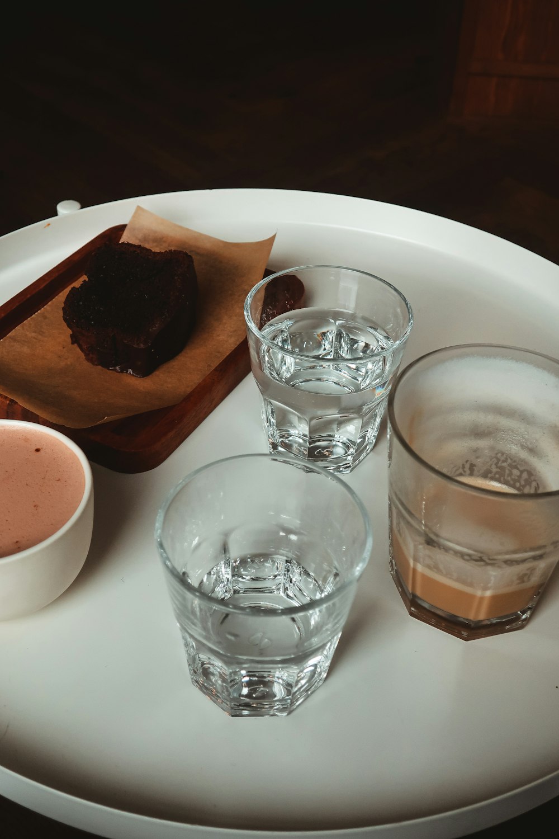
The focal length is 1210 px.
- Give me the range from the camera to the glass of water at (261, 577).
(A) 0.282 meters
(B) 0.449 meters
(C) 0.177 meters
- B
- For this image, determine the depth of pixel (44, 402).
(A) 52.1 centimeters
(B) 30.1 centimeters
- A
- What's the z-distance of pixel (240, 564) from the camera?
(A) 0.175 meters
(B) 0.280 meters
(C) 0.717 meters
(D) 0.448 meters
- D
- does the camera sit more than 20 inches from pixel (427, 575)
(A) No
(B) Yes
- A
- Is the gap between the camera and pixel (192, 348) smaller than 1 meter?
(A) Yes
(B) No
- A
